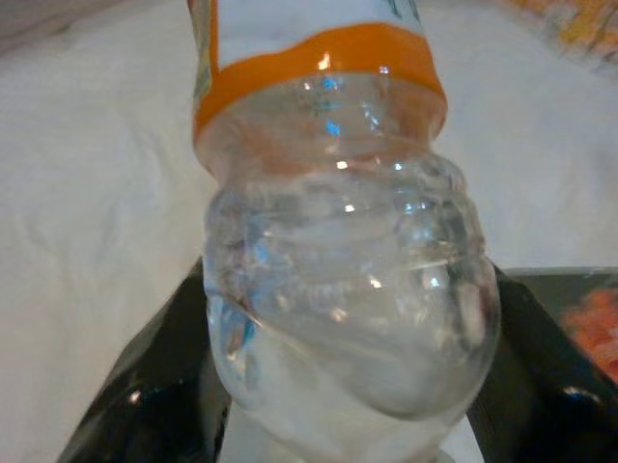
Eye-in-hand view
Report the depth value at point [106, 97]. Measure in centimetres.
39.4 centimeters
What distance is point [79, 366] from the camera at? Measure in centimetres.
18.1 centimeters
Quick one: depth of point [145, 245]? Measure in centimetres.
24.0 centimeters
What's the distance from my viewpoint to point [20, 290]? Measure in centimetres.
20.9 centimeters
